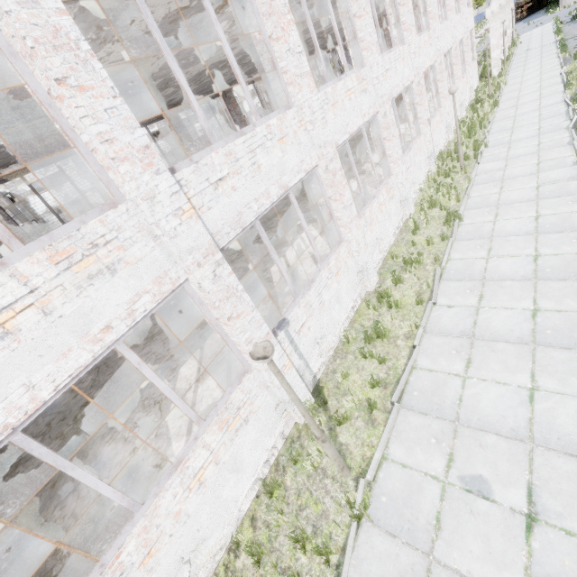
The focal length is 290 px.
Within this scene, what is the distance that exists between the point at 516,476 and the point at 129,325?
5.86m

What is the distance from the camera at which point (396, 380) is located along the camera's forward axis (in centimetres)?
618

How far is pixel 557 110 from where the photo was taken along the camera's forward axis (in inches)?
539

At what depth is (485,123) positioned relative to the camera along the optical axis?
16531 millimetres

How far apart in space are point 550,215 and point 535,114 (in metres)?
10.4

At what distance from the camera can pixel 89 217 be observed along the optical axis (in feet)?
11.6

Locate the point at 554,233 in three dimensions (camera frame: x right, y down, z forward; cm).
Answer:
(699, -144, 759)

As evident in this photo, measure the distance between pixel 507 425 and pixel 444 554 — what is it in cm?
217

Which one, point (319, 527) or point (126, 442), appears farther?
point (126, 442)

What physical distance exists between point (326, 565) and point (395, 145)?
37.1 feet

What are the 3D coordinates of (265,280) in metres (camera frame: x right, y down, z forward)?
(-0.78, -0.26, 9.82)

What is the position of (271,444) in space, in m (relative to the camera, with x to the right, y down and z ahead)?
(-0.34, 3.16, 5.87)

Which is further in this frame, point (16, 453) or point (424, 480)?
point (16, 453)

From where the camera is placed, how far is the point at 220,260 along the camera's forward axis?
4.62m

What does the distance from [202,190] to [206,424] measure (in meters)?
3.84

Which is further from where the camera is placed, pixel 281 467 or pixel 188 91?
pixel 281 467

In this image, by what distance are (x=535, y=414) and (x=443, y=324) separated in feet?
8.09

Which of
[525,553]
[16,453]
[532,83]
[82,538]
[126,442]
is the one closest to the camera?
[525,553]

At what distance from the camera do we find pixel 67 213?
61.3 m

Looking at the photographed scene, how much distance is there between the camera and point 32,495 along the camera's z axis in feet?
20.9

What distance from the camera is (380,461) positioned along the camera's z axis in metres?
5.09

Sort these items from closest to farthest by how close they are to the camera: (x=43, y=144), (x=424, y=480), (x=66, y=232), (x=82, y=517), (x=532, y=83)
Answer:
(x=66, y=232)
(x=424, y=480)
(x=82, y=517)
(x=43, y=144)
(x=532, y=83)

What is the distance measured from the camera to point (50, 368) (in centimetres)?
318
